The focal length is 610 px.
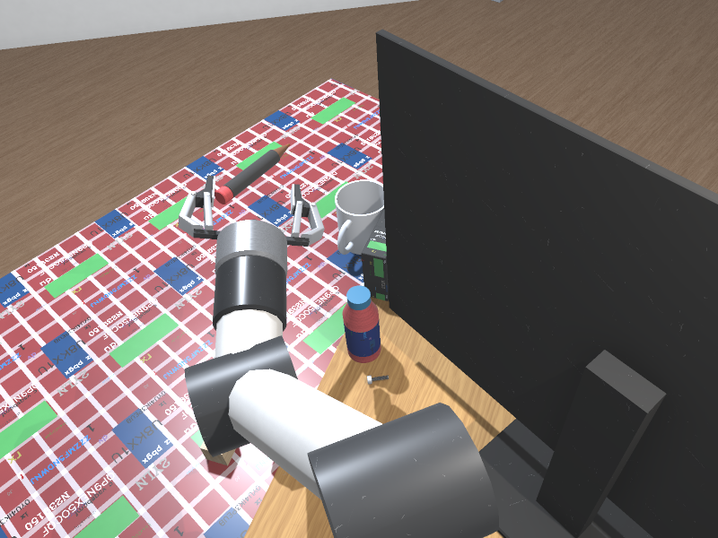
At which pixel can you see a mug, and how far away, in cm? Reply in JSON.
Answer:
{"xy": [357, 203], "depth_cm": 100.2}

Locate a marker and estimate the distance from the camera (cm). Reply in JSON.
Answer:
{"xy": [249, 175], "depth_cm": 69.3}

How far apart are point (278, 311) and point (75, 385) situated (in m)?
0.43

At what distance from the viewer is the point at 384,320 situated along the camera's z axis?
0.88 meters

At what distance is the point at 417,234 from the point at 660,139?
7.330 ft

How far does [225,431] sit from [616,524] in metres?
0.44

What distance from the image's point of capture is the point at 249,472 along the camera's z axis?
740 mm

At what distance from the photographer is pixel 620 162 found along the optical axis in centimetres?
39.1

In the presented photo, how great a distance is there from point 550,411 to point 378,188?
1.559ft

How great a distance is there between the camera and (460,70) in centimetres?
46.8

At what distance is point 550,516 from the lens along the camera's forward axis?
2.203 ft

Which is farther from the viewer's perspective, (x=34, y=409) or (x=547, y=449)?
(x=34, y=409)

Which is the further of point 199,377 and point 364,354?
point 364,354

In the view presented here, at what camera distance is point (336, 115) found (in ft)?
4.10

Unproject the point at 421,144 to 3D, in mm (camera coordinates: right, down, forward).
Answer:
(57, -113, 552)

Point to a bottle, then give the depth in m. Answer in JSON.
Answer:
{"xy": [362, 325], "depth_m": 0.774}

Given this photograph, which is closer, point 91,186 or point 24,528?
point 24,528

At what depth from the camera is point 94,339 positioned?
89.5 centimetres

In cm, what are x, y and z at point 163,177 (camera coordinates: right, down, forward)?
(-81.0, -37.8, 253.0)

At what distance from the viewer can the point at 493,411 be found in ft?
2.54
